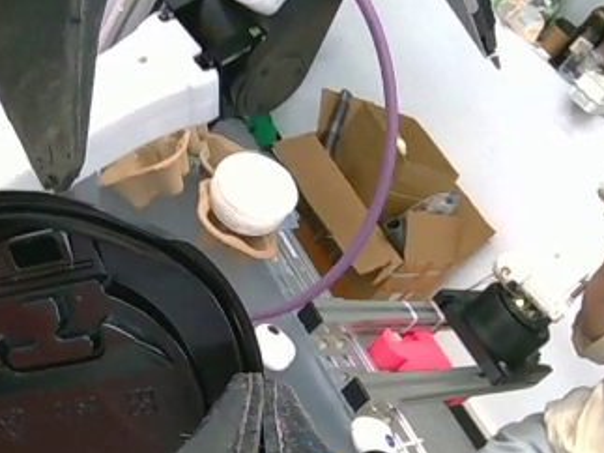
**Question:** Please tell me the depth of pixel column 580, row 146 as seen from the camera.
1. 2115 mm 2. 2969 mm
**Answer:** 1

**Question:** Please tell me the depth of pixel column 193, row 118 as seen from the camera.
1. 984 mm 2. 497 mm 3. 1947 mm
**Answer:** 2

**Question:** Please tell me the depth of pixel column 25, row 249 as seen from the camera.
1. 235 mm 2. 150 mm
**Answer:** 2

**Question:** Please tell me the depth of pixel column 438, row 322 as seen from the camera.
1. 512 mm 2. 989 mm
**Answer:** 2

